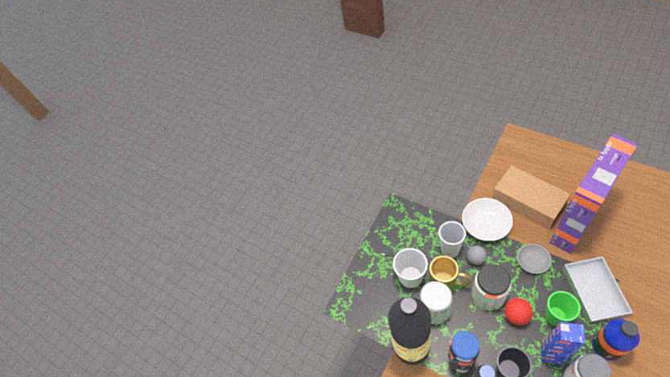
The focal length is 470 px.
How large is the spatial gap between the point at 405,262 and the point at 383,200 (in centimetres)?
112.0

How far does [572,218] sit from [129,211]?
7.292ft

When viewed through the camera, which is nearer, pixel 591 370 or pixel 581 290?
pixel 591 370

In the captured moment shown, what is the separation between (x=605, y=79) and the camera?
2.548 m

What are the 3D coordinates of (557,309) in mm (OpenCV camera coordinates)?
(543, 294, 1155)

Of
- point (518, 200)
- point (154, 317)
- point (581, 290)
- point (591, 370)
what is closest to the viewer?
point (591, 370)

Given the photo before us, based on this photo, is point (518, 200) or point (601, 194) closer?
point (601, 194)

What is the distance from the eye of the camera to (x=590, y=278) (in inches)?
46.58

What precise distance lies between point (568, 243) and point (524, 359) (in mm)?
326

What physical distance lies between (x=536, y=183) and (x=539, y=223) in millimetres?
109

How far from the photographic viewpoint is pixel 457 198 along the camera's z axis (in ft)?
7.556

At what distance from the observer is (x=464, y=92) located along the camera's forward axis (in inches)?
104.49

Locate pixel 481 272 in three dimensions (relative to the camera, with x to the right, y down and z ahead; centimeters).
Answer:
(34.6, 20.0, 112.0)

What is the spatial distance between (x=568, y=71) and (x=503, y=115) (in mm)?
482

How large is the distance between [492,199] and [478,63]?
1677mm

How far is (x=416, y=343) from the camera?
3.210 feet

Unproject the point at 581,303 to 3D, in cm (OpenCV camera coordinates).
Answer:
(59.5, 27.8, 114.7)

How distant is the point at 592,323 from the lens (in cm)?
113.0

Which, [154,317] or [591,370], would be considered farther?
[154,317]

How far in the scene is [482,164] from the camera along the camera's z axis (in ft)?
7.818

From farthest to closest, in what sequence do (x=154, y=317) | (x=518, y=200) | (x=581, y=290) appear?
(x=154, y=317)
(x=518, y=200)
(x=581, y=290)

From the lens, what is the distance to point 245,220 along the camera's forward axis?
7.942 feet

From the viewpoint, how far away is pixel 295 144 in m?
2.639
